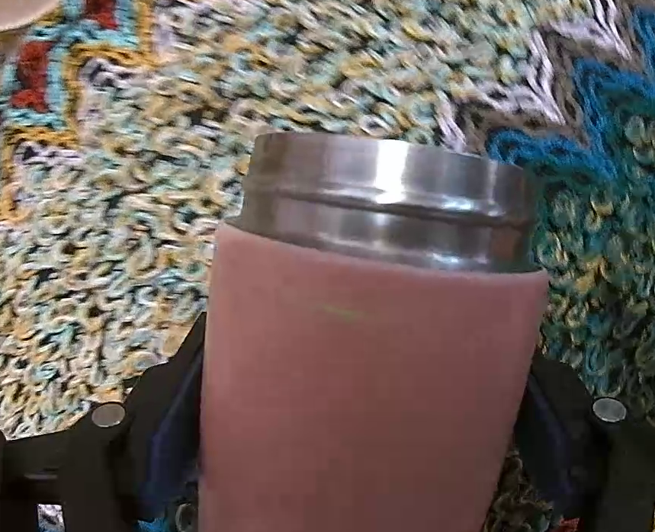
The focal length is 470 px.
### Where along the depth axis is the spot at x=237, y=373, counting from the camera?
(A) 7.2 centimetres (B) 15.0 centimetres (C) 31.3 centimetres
A

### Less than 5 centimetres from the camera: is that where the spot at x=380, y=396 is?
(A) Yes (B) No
B

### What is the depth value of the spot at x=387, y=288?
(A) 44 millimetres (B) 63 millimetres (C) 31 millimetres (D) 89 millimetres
B

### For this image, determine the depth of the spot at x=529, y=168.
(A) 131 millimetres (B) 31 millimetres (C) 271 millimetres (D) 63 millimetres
A

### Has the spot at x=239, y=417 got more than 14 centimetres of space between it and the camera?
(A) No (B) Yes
A

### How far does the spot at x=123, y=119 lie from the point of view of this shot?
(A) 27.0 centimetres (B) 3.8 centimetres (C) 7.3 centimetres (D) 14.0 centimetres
D

